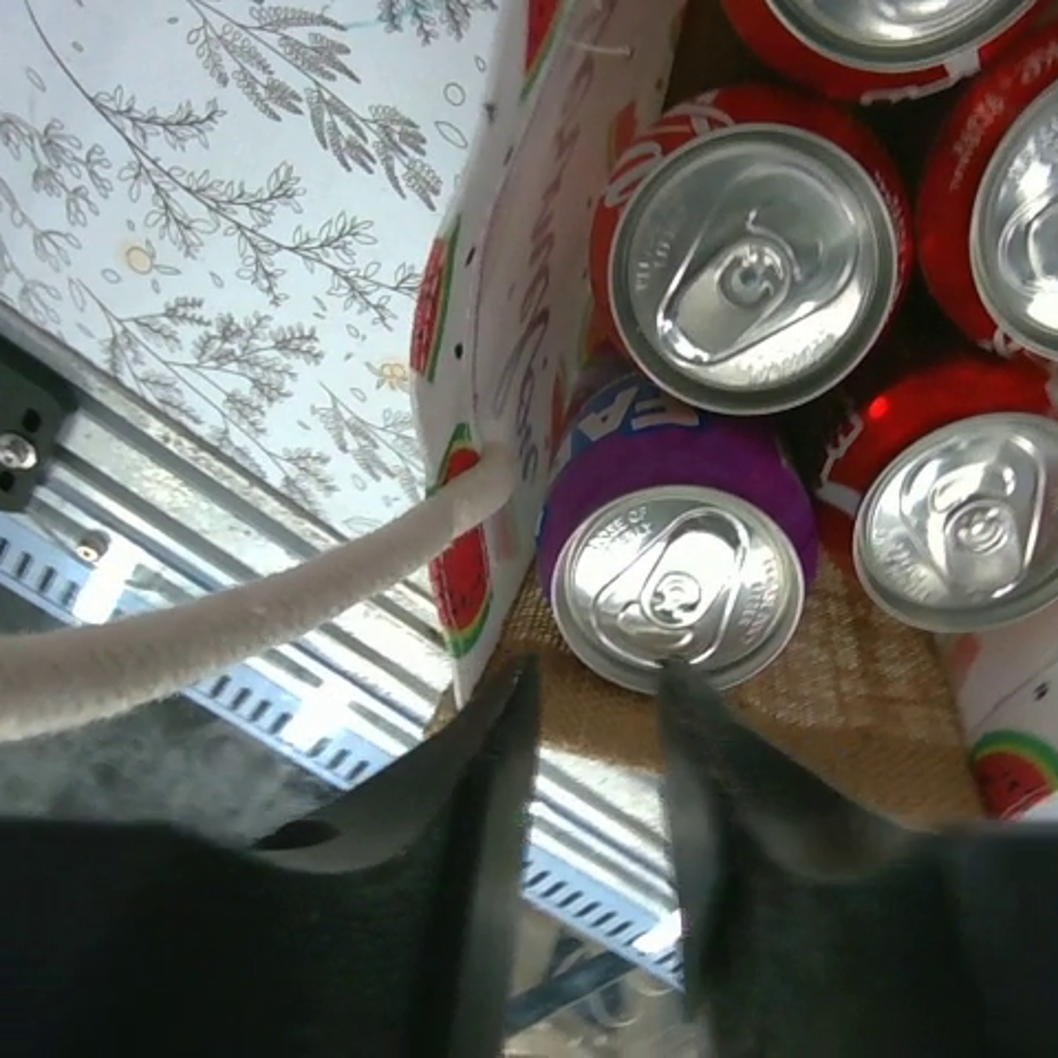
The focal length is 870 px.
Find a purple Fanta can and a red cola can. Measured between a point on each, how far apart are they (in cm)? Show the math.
Purple Fanta can: at (677, 545), depth ~ 18.3 cm
Red cola can: at (752, 241), depth ~ 16.0 cm
Gap across the image ~ 5.8 cm
Depth gap = 18.3 - 16.0 = 2.3 cm
Distance = sqrt(gap across the image**2 + depth gap**2) = sqrt(5.8**2 + 2.3**2) = 6.2 cm
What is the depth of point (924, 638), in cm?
24.1
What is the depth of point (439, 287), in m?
0.144
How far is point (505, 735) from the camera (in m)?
0.108
